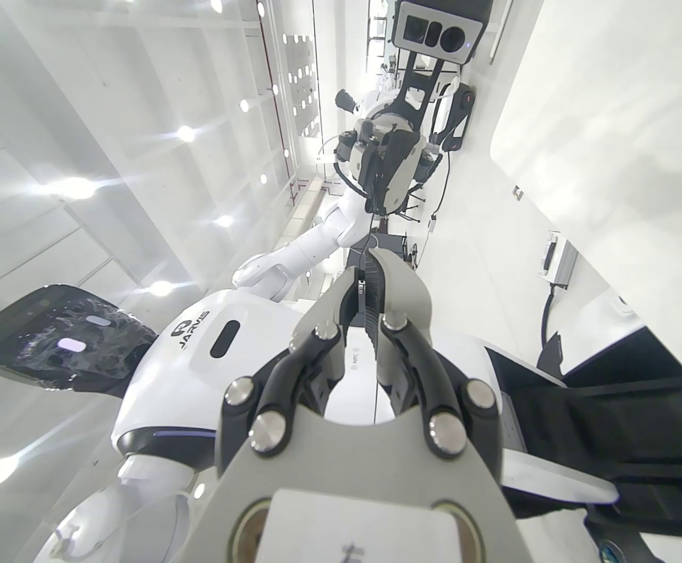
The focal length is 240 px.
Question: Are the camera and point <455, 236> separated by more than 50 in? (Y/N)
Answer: Y.

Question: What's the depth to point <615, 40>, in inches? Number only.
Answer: 11.9

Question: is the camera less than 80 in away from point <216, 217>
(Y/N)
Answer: N.

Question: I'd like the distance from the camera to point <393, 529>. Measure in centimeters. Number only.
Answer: 4.4

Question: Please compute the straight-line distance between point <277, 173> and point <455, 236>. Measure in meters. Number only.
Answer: 5.783

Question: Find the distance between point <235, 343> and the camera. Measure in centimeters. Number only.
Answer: 40.2

